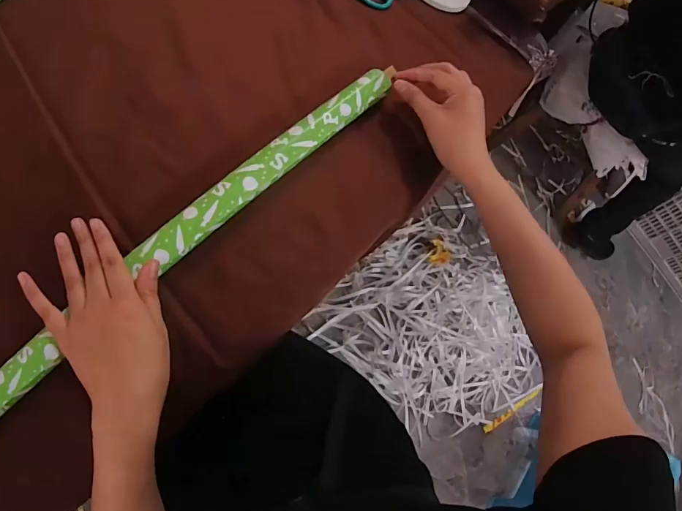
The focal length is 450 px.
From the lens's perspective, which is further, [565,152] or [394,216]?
[565,152]

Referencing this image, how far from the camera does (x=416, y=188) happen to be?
447 mm

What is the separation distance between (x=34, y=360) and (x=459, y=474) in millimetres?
1165

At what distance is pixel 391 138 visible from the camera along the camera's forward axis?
446 mm

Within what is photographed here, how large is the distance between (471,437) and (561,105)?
942 millimetres

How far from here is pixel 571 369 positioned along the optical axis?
0.35 metres

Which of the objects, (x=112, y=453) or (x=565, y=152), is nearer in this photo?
(x=112, y=453)

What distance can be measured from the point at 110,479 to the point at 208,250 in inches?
8.07

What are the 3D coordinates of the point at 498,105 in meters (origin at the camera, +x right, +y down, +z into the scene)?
(0.202, -0.186, 0.523)

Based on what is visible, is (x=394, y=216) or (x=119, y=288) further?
(x=394, y=216)

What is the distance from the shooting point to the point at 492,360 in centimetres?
118.3

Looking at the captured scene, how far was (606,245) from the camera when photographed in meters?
1.42

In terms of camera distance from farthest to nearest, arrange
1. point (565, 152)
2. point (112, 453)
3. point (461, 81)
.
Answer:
point (565, 152) → point (461, 81) → point (112, 453)

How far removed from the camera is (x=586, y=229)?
1417 millimetres

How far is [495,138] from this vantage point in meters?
1.44

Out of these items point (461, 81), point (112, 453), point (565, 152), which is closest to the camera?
point (112, 453)

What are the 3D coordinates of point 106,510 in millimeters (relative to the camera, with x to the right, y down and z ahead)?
(-175, 205, 274)

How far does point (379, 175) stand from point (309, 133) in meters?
0.08

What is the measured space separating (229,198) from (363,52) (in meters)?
0.26

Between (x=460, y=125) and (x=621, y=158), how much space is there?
975 mm

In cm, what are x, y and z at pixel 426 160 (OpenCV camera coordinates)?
(9.0, -9.7, 45.5)

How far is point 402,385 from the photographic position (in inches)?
45.00

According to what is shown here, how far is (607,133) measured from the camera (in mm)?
1029
